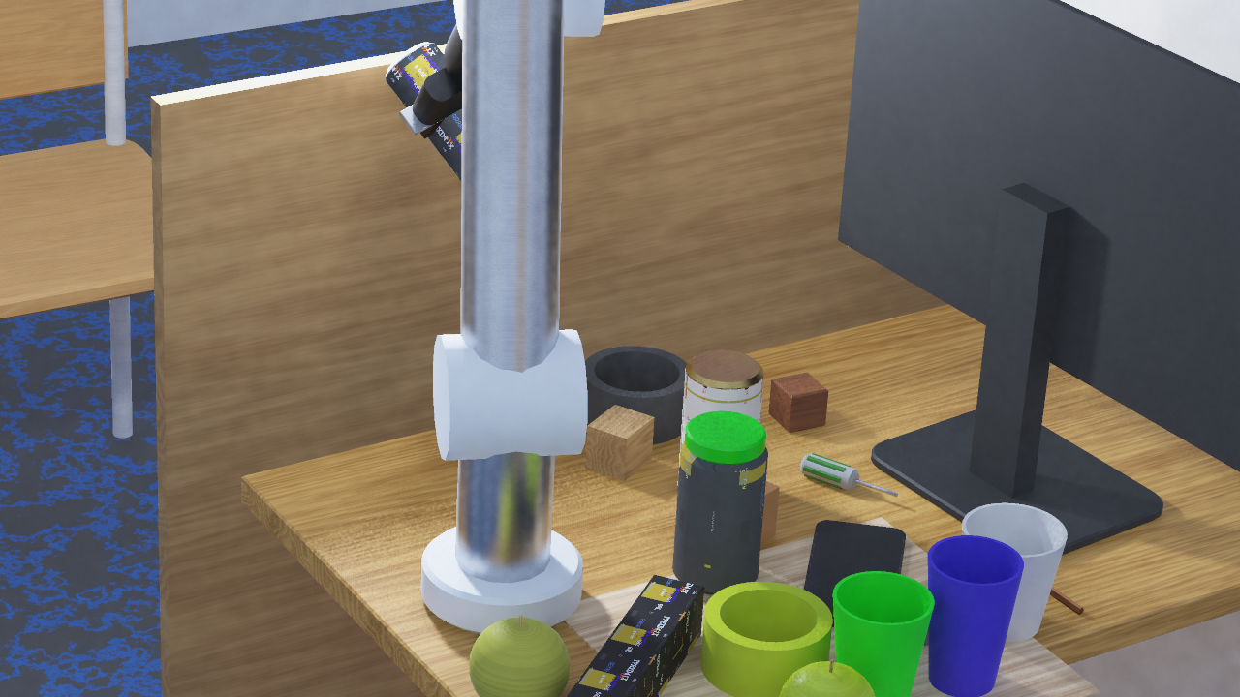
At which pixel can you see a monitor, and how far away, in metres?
[1051,238], 2.644 metres

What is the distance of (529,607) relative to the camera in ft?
8.272

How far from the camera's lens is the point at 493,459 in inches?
97.90

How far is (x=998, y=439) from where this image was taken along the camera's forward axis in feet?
9.015

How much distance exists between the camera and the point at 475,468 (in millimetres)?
2499

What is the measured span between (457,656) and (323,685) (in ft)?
1.925

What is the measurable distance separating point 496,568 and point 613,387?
0.327m

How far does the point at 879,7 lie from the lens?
2.777 m

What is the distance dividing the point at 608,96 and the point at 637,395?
0.310 m

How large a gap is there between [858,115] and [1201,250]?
41.2 cm

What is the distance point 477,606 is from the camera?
99.18 inches

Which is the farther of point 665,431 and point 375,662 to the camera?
point 375,662

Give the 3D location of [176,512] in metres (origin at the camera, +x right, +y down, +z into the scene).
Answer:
(-0.399, 0.148, 2.889)

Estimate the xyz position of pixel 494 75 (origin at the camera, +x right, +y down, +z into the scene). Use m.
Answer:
(-0.093, -0.203, 2.384)

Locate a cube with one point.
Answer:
(798, 402)

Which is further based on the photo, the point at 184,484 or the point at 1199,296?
the point at 184,484

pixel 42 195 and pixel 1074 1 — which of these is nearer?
pixel 1074 1

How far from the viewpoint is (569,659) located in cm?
243.5

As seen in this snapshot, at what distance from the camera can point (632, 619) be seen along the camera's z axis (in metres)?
2.480
